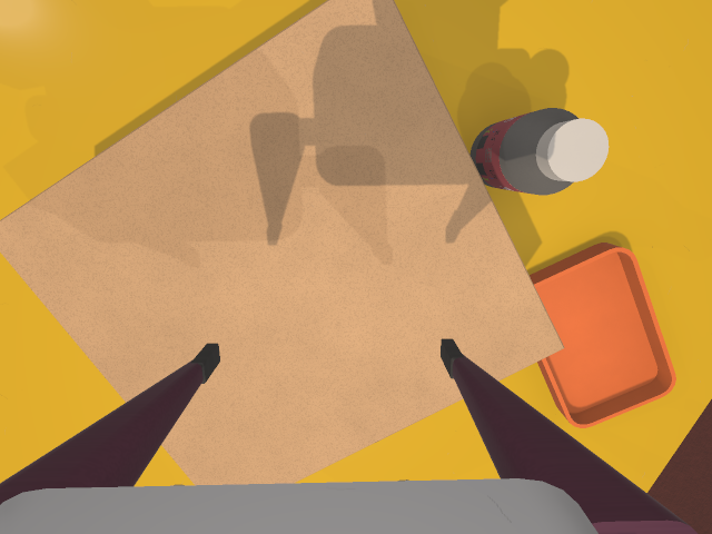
(1) What depth would a depth sensor at the camera report for the spot at pixel (550, 154) in centimetres? Digits only.
Solution: 19
(2) What depth would a depth sensor at the camera report for the tray at (602, 336) in centimetres? Digits only.
Solution: 33
(3) What depth would a depth sensor at the camera report for the bottle at (540, 151) in centimetres? Digits only.
Solution: 20
